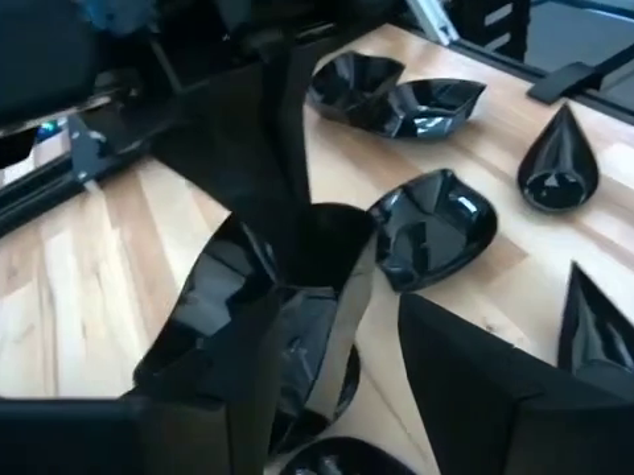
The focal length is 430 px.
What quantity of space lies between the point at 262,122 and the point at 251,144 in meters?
0.01

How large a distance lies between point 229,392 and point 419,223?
0.26 m

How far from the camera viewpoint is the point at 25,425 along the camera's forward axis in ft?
0.11

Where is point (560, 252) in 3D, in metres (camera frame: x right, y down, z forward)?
(0.157, 0.010, 0.280)

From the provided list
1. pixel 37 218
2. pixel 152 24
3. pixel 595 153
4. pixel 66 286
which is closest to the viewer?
pixel 152 24

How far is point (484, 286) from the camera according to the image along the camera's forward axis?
279 mm

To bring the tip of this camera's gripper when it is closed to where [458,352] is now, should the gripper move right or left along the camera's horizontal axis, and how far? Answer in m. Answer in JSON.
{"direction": "right", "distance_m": 0.018}

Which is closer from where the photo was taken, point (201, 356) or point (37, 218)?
point (201, 356)

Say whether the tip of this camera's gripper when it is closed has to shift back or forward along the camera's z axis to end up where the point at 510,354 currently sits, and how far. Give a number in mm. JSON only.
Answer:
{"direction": "back", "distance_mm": 36}

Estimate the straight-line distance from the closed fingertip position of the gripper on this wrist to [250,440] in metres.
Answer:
0.04

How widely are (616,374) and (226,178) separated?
0.700ft

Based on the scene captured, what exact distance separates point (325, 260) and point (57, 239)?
1.301ft

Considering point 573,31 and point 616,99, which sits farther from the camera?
point 573,31

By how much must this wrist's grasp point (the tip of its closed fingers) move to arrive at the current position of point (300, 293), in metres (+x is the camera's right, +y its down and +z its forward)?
(-0.013, 0.000, 0.048)

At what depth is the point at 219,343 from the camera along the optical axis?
0.08 meters

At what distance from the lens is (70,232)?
1.453ft

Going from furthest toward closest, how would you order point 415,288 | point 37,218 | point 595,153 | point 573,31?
point 573,31
point 37,218
point 595,153
point 415,288

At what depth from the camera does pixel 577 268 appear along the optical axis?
0.24m

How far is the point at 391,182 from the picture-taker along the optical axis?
0.36 meters

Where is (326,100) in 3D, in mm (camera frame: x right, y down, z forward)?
(10, -139, 438)

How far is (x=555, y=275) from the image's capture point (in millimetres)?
271

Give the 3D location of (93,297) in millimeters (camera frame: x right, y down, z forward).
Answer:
(-198, 53, 370)

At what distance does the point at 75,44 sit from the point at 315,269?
10.1 cm

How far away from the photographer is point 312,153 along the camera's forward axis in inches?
16.49

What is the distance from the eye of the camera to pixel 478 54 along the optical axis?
1.484 feet

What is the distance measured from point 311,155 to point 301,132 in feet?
0.85
